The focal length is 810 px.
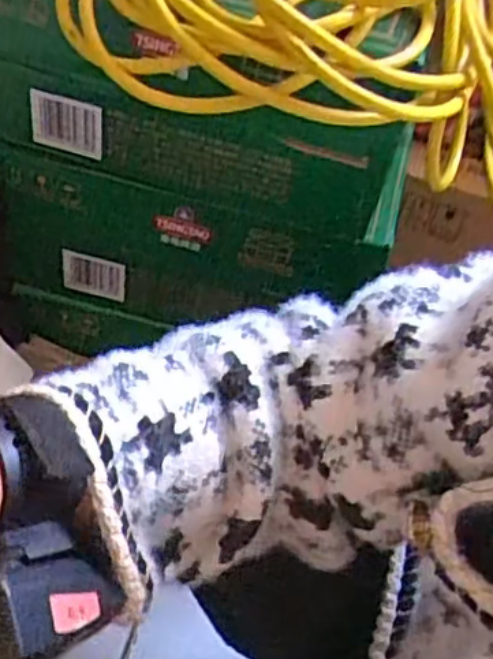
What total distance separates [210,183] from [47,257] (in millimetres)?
151

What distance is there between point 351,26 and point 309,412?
18.8cm

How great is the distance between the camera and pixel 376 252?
52.4 centimetres

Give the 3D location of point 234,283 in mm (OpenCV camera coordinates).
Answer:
(-11, -30, 567)

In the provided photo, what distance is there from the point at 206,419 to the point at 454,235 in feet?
1.912

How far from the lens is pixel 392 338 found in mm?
317

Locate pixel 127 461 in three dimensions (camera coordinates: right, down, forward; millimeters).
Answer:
(-46, 50, 299)

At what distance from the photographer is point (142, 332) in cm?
62.3

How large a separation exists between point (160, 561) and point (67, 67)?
0.981 feet

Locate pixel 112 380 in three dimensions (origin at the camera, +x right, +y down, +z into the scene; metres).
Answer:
(-0.054, 0.021, 0.318)

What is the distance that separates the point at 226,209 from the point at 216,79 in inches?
5.19

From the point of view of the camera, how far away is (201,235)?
1.778 feet

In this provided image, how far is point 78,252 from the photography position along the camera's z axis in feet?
1.882

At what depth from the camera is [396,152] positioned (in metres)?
0.467

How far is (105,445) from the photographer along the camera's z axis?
29.3 centimetres

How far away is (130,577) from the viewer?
290 millimetres

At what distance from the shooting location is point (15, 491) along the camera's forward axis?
269 mm
